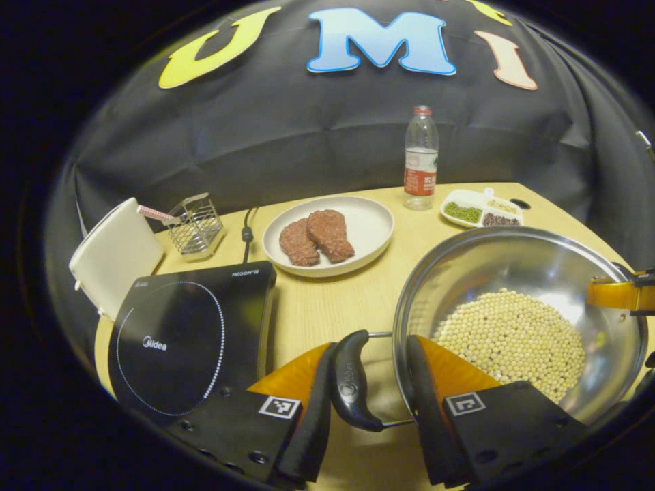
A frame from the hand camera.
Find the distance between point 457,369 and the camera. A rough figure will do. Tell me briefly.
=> 8 cm or so.
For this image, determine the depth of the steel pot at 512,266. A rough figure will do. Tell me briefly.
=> Roughly 18 cm from the viewpoint.
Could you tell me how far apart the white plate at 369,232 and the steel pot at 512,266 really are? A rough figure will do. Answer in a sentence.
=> That's roughly 23 cm.
